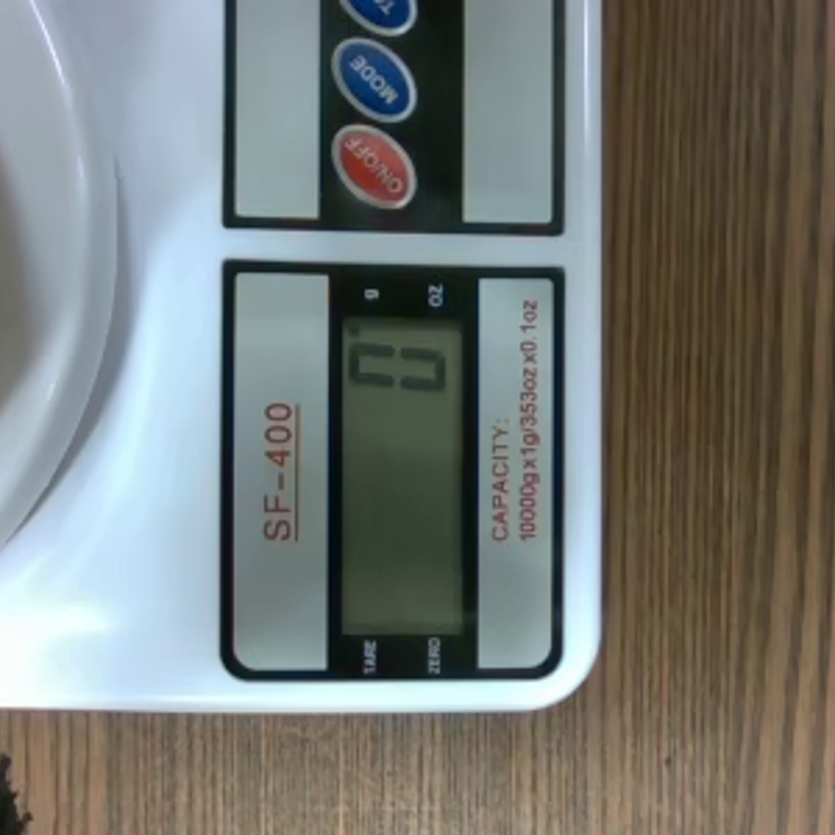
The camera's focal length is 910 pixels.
Using clock directions with 12 straight ahead, is the white scale near (246, 510) nearer 9 o'clock or 3 o'clock for someone behind the camera facing the same way?
Answer: 9 o'clock.
In a horizontally flipped, selfie-style version of this photo, is the white scale near (246, 510) on the right or left?
Answer: Right.
